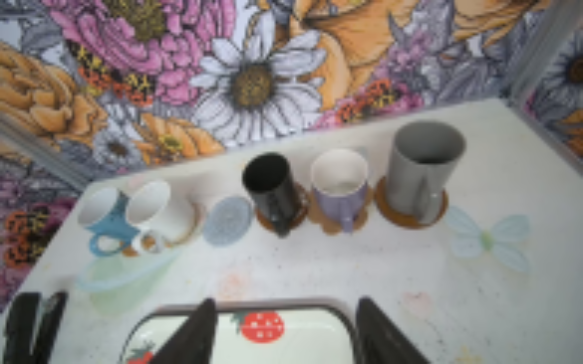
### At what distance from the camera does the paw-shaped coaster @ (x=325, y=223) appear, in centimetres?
37.1 cm

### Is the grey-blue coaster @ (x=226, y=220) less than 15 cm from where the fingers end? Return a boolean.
False

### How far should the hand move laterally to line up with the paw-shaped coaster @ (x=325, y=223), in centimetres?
7.6 cm right

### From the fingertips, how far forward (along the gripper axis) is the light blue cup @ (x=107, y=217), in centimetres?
25.3 cm

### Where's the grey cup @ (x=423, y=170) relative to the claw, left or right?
Right

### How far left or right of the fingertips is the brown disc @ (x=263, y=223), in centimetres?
3.9 cm left

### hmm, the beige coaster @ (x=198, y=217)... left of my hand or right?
Left

